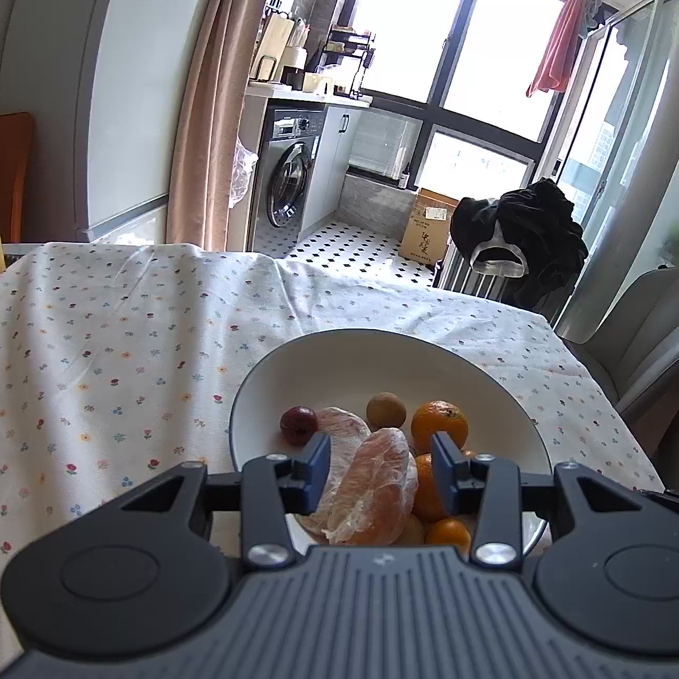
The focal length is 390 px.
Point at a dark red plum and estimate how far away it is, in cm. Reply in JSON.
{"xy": [299, 424], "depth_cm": 23.3}
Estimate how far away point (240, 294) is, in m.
0.378
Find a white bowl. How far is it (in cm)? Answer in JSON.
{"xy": [387, 337], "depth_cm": 31.0}
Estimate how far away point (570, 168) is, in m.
1.782
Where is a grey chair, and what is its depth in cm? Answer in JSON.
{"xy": [664, 334], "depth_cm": 89.7}
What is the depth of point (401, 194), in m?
2.658
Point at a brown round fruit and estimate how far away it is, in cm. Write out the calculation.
Position in the image: (385, 410)
Opposite edges: (365, 413), (405, 408)
Apparent size = sqrt((405 - 365)**2 + (413 - 408)**2) = 40 px
True size ~ 2.8 cm
Depth = focal length * true size / apparent size = 390 * 2.8 / 40 = 27.3 cm
